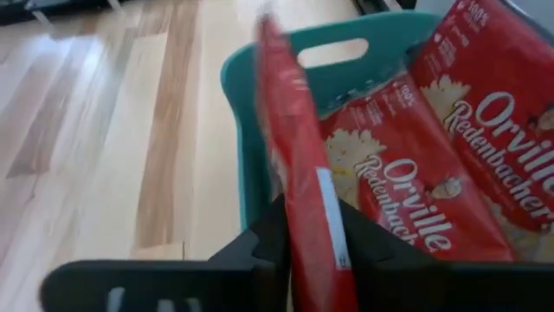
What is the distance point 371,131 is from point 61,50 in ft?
1.33

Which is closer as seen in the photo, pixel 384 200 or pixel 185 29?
pixel 384 200

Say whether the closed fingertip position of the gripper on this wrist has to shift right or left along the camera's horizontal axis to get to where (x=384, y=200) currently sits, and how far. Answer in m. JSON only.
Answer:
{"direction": "right", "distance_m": 0.041}

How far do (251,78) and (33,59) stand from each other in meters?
0.35

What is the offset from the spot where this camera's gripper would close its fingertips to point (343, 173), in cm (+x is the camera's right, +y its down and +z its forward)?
(2.4, -0.9, 4.7)

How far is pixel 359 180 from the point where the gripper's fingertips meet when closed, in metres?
0.05

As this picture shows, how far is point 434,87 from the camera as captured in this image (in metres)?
0.16

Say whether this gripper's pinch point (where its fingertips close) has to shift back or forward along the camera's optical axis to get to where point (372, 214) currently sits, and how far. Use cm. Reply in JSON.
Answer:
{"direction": "forward", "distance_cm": 2.8}

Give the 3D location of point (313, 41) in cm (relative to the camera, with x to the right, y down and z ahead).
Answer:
(2.1, -7.4, 17.8)

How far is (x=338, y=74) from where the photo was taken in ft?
0.64

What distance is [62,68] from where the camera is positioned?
0.33 meters

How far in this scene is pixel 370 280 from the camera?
61 mm

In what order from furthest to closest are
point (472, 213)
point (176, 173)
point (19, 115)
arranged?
point (19, 115) → point (176, 173) → point (472, 213)

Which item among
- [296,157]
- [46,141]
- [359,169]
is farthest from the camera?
[46,141]

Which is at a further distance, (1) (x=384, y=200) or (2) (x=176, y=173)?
(2) (x=176, y=173)

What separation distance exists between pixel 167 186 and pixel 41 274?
101mm

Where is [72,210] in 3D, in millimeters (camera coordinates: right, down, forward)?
(-166, 42, 219)

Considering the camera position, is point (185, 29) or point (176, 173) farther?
point (185, 29)

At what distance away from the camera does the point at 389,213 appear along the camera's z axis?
0.13m

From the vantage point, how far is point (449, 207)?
124mm

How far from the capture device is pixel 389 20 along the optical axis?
17.2 cm

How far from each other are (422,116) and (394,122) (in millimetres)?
15

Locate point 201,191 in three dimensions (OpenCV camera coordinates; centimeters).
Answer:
(-6.1, 2.7, 21.4)

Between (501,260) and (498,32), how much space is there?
99mm

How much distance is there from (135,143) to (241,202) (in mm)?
157

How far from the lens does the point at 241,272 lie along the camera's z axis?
3.9 centimetres

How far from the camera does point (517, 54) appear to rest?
0.385 feet
